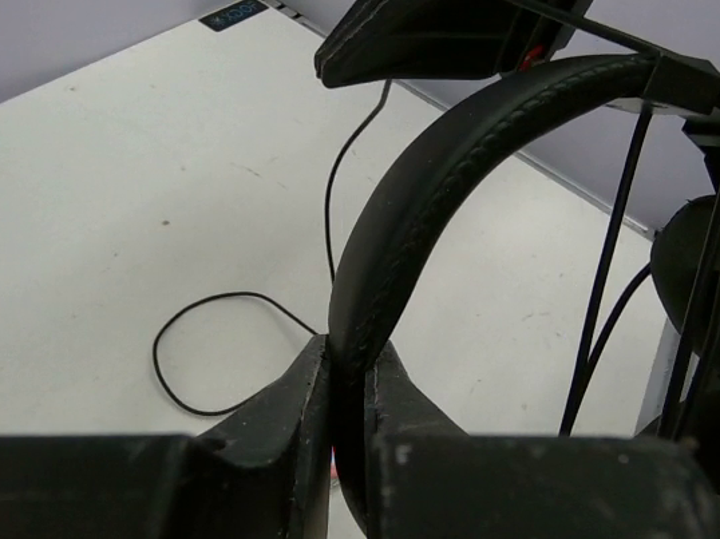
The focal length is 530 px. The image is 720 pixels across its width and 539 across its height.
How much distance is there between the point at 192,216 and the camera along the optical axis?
1.691 feet

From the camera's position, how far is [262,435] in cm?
7.9

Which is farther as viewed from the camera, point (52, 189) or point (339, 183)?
point (339, 183)

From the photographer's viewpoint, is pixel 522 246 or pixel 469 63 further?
pixel 522 246

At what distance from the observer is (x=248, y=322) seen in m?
0.462

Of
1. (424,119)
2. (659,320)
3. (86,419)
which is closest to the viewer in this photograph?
(86,419)

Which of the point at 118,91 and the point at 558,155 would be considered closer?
the point at 118,91

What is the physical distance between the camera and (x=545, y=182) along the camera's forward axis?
0.685m

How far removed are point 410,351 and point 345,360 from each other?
1.239 ft

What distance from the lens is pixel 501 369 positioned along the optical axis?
0.498m

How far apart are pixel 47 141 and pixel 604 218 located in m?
0.644

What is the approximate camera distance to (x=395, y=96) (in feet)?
2.342

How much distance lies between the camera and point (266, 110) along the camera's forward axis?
2.077 feet

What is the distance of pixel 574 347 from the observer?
536 mm

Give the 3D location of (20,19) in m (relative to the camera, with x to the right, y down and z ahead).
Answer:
(-0.327, -0.241, 0.521)

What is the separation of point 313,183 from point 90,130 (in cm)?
23.3

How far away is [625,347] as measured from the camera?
0.552 m

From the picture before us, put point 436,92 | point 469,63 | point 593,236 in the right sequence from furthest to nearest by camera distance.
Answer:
point 436,92, point 593,236, point 469,63

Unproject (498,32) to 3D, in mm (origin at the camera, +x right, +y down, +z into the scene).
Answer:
(59, -101, 226)

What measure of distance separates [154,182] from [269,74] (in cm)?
23.4

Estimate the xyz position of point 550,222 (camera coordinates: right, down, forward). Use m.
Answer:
(0.235, -0.057, 0.641)

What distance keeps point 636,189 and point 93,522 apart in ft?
2.618
